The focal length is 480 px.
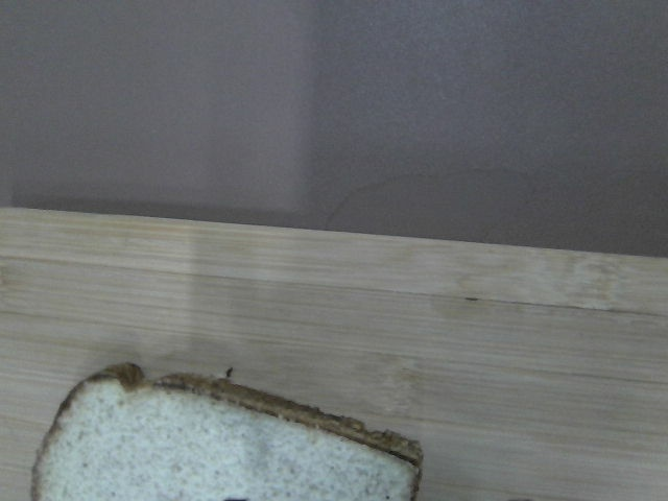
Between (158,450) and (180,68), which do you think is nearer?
(158,450)

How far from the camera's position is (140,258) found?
0.615 ft

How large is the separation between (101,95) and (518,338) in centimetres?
19.2

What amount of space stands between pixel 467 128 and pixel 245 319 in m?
0.111

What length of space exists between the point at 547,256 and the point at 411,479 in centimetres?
9.0

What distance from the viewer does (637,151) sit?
0.573 ft

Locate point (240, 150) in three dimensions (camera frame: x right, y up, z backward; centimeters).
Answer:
(-3.9, 4.0, -19.6)

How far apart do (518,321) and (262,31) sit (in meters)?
0.147

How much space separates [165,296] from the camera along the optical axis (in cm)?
18.7

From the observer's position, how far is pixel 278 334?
0.182 meters

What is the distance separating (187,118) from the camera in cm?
19.9

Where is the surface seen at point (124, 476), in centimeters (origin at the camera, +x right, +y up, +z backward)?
(-7.9, -8.5, -18.0)

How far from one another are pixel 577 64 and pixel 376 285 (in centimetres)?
10.9

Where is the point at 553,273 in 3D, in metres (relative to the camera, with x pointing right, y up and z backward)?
(0.076, -0.009, -0.167)

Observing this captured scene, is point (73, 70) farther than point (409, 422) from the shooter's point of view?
Yes

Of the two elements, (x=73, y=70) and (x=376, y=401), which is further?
(x=73, y=70)

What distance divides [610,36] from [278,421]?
182 millimetres

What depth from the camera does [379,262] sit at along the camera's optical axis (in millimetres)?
175

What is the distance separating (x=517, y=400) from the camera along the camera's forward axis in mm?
172

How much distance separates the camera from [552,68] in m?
0.177

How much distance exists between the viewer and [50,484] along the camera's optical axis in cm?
18.4
